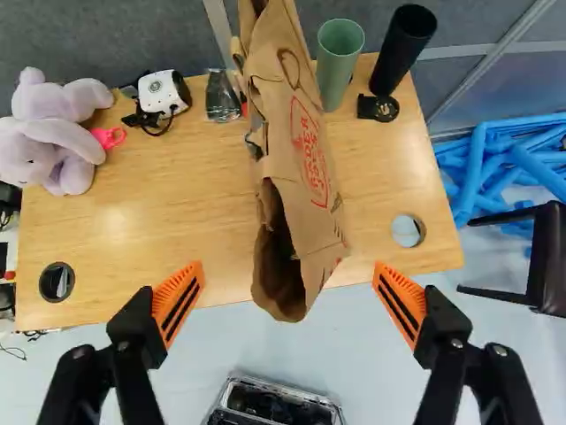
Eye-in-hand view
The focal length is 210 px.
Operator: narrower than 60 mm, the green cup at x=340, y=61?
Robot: nope
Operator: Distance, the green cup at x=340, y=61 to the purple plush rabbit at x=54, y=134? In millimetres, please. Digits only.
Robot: 570
